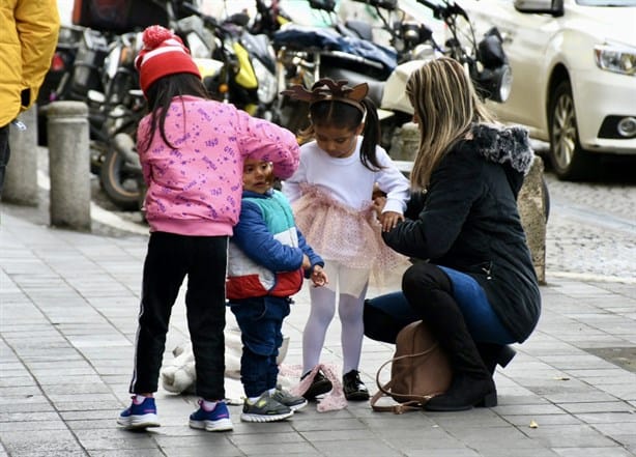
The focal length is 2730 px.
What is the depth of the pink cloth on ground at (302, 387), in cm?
1103.3
